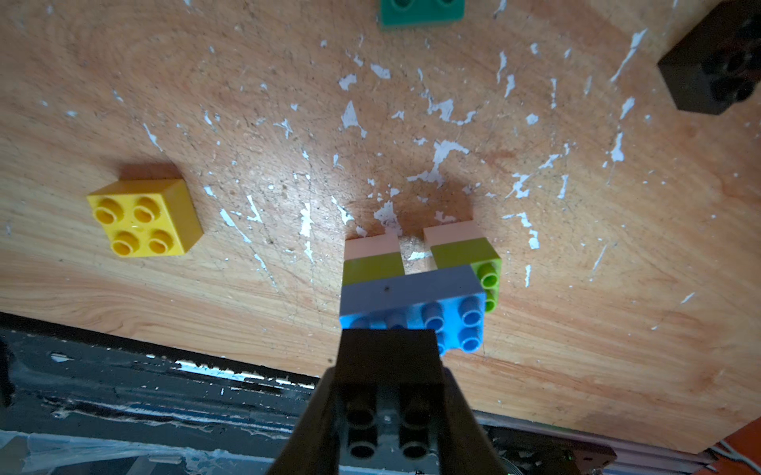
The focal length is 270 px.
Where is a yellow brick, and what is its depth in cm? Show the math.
Location: (144, 211)
Opposite edges: (143, 180), (147, 256)
Span in pixels = sqrt((147 - 143)**2 + (256 - 180)**2) = 76 px
Actual span ~ 3.6 cm
Distance from the camera = focal length * actual span / span in pixels = 270 * 3.6 / 76 = 12.8 cm
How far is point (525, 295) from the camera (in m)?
0.197
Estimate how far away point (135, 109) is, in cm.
12.1
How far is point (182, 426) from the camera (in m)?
0.236
